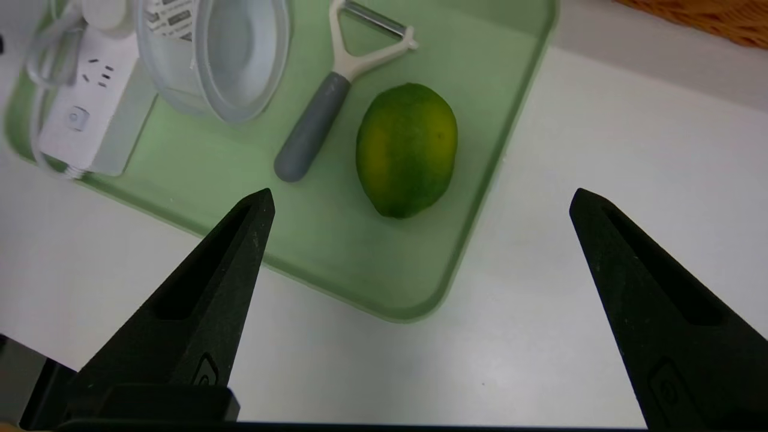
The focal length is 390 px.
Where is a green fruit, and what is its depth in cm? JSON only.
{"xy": [406, 134], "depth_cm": 22.2}
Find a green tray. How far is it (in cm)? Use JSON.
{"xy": [380, 261], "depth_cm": 28.4}
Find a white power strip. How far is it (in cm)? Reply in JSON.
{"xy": [99, 108], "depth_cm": 28.2}
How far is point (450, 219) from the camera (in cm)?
28.0
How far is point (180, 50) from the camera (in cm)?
21.0
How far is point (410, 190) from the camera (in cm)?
22.8
